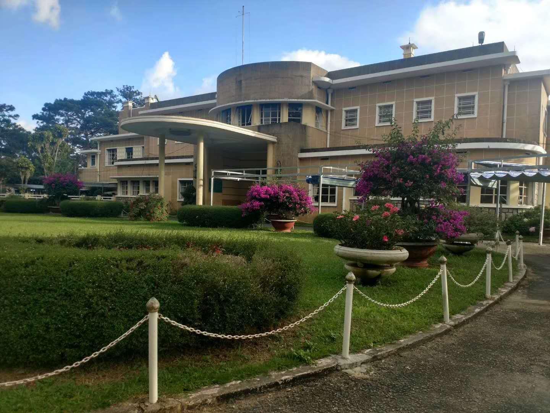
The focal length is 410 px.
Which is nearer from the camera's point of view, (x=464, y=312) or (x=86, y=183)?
(x=464, y=312)

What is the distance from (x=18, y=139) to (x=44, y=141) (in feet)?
35.7

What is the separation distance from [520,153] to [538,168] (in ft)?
11.9

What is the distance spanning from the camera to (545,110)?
74.5 feet

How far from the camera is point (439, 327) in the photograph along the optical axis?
5.62 m

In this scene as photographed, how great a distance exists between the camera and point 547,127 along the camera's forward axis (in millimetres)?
25078

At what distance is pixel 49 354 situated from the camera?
149 inches

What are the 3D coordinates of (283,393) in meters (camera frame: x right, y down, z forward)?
(0.08, 1.71, 3.75)

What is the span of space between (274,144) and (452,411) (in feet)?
69.9

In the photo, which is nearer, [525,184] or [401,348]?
[401,348]

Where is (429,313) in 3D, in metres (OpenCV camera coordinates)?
(2.31, 1.60, 6.13)

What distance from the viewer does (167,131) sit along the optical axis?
22.2m

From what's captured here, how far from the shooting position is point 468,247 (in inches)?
463

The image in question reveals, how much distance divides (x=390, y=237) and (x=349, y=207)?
1570 cm

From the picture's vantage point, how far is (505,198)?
1938cm

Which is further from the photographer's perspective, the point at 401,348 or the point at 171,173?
the point at 171,173

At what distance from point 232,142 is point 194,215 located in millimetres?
8074

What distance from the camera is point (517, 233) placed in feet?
38.8

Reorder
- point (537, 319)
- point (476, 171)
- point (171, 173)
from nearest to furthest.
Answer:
point (537, 319)
point (476, 171)
point (171, 173)

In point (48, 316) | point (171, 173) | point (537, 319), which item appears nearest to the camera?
point (48, 316)

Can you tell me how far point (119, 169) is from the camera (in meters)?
35.4

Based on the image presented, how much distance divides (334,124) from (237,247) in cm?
2146

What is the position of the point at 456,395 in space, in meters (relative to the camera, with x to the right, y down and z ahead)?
(1.69, 1.77, 3.83)
